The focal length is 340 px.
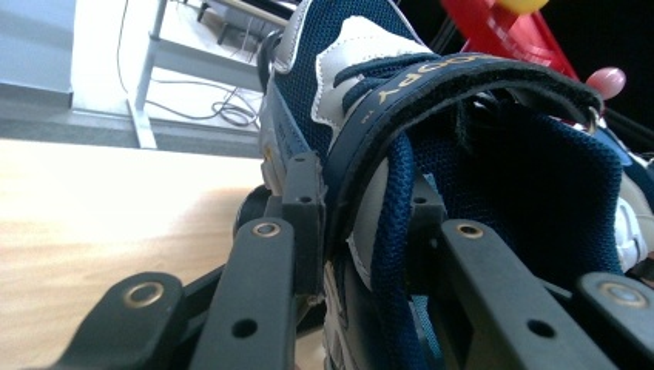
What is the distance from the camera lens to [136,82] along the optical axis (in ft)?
5.304

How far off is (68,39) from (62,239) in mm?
1387

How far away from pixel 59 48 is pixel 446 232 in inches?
67.30

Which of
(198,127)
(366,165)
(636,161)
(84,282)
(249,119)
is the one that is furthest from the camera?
(249,119)

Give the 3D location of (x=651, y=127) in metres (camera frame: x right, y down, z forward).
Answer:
(1.024, -0.183, 1.049)

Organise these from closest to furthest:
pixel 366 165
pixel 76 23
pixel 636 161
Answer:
pixel 366 165 < pixel 636 161 < pixel 76 23

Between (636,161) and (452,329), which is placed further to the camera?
(636,161)

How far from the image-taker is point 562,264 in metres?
0.100

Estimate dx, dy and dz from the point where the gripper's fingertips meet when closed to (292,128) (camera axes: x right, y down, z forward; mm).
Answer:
(-18, -17, 18)

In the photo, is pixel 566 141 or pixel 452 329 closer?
pixel 452 329

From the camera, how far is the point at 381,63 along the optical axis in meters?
0.123

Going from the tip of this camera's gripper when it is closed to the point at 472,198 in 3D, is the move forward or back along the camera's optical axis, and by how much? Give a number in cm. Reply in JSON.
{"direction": "forward", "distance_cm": 1.9}

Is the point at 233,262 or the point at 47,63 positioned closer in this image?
the point at 233,262

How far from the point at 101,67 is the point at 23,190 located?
165.6cm

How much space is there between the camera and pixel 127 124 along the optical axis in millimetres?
1557

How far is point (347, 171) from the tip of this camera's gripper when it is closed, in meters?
0.020

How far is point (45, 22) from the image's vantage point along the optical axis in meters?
1.221

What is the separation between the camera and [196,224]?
0.401 m

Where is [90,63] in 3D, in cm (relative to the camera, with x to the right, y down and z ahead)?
(-114.6, -58.8, 160.9)

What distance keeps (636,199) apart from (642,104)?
3.245 feet

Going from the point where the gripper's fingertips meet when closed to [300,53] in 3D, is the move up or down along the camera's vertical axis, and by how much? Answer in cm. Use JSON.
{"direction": "up", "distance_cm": 5.2}

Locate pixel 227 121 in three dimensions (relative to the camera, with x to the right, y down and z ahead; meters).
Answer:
(-0.611, -0.395, 2.059)

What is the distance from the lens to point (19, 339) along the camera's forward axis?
0.238m

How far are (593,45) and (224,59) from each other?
1.594 metres

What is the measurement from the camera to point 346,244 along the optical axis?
92mm

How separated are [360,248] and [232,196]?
1.355 feet

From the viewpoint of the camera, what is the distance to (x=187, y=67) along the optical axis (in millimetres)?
1670
